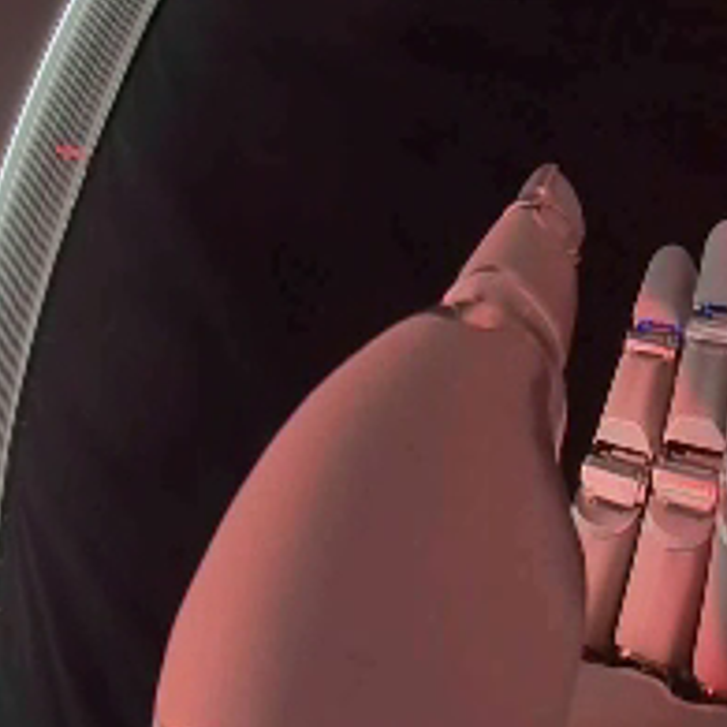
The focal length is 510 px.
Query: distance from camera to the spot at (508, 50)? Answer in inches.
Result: It's about 23.7 in away.
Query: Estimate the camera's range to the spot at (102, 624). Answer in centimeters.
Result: Looks like 87.1 cm.
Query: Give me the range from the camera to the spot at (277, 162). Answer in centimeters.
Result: 77.9 cm from the camera.
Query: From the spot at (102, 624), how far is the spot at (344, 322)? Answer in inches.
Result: Best guess: 26.3 in.
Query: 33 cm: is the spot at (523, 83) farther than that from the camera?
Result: Yes
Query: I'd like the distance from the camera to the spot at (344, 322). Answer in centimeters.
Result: I'd estimate 67.2 cm.
